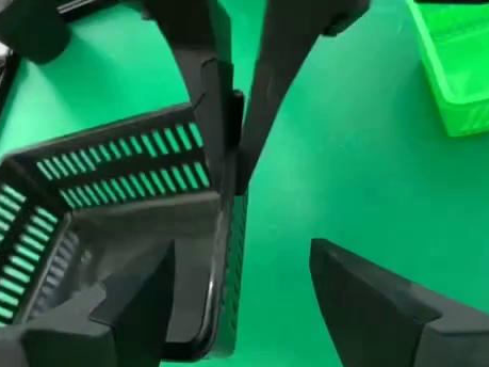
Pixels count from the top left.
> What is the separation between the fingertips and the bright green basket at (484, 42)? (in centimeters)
It's 31.0 cm.
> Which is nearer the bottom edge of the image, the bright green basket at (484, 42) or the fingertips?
The fingertips are closer to the bottom edge than the bright green basket at (484, 42).
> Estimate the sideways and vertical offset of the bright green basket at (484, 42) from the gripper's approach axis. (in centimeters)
It's 21.3 cm right and 7.9 cm up in the gripper's frame.
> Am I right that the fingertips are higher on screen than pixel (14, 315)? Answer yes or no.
Yes.
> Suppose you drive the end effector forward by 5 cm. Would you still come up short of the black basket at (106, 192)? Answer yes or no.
yes
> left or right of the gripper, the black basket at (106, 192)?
Should be left.
